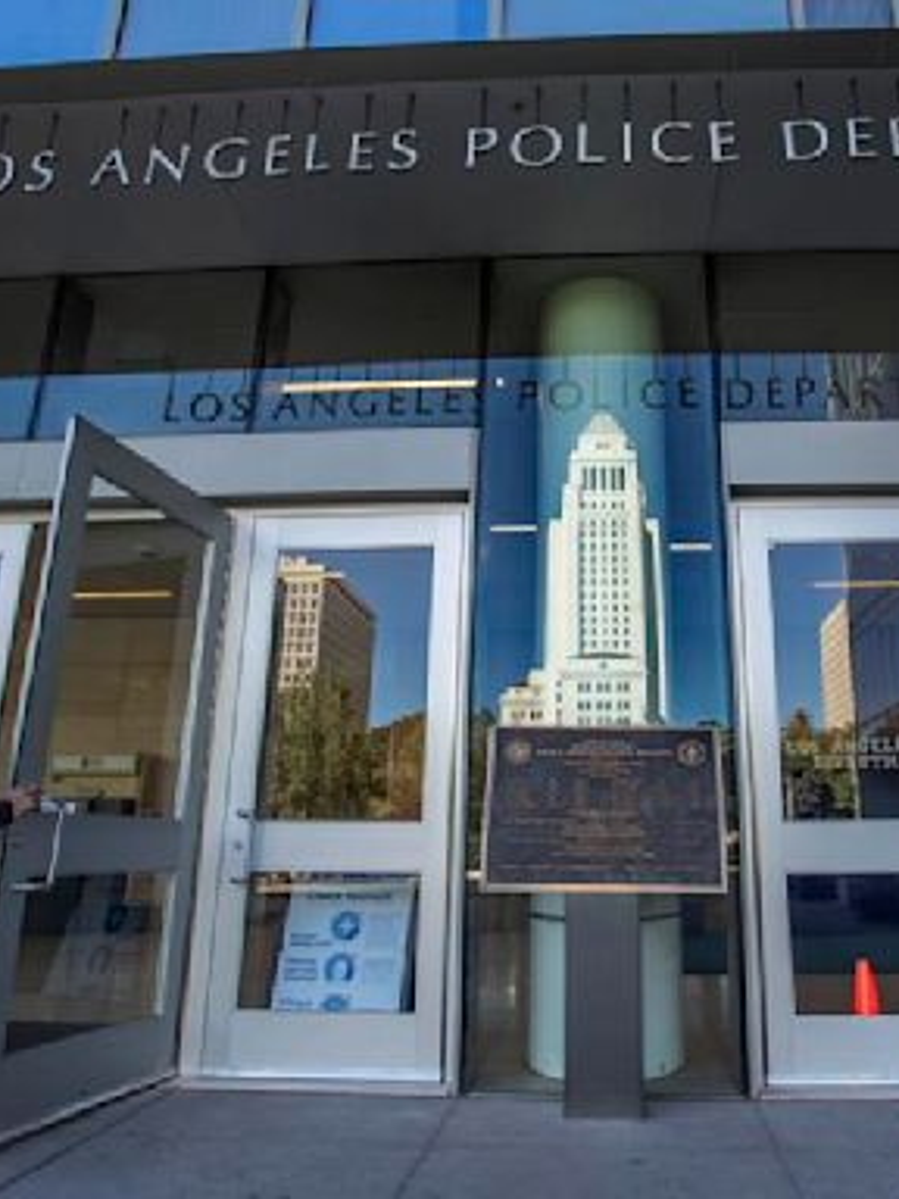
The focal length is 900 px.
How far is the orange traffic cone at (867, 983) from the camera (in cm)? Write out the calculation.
Edges: (865, 957), (865, 1017)
Actual size ≈ 26.0 cm
Apparent size = 1017 − 957 = 60 px
Distance from the camera = focal length × actual size / apparent size = 900 × 26.0 / 60 = 390.0 cm
